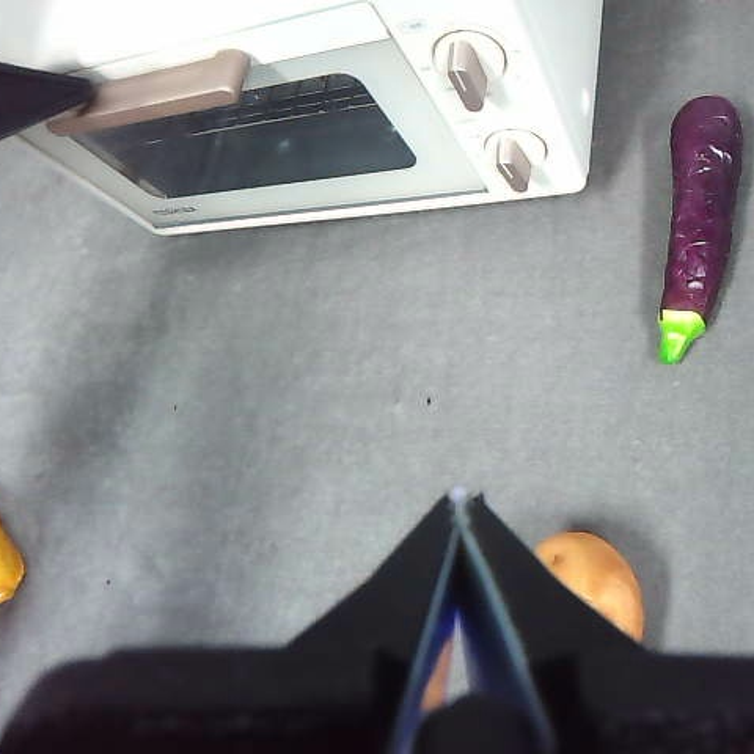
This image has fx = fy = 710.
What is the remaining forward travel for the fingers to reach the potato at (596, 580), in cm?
17.6
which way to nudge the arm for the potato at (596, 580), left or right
right
